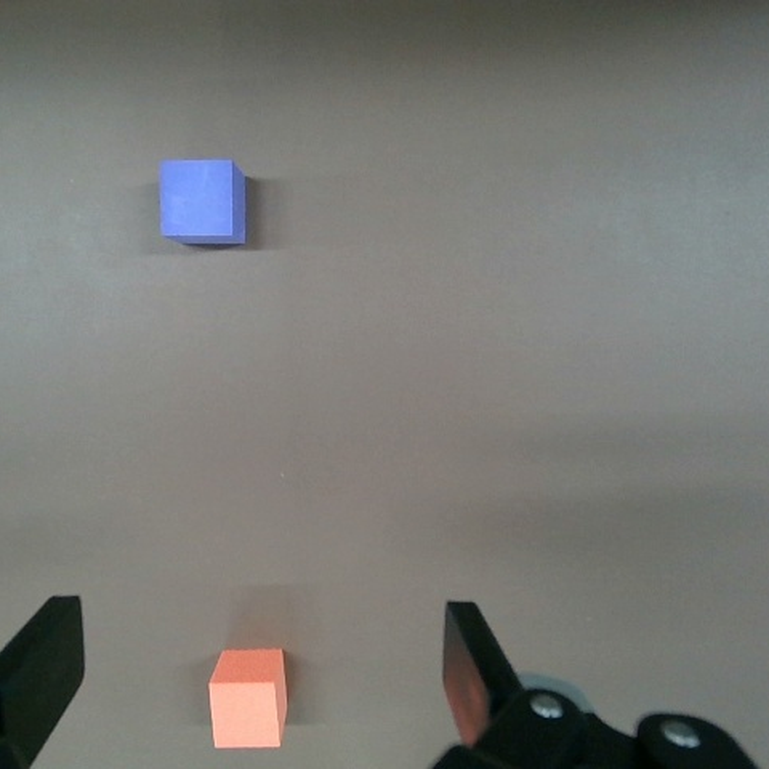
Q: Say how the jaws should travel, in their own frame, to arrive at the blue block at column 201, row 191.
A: Left: 0.074m, up: 0.177m and forward: 0.359m
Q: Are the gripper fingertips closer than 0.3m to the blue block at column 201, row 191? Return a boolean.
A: False
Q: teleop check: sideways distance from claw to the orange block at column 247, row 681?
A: Left: 0.042m
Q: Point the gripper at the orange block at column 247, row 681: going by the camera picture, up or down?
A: Down
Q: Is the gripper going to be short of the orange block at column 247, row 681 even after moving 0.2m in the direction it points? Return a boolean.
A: True
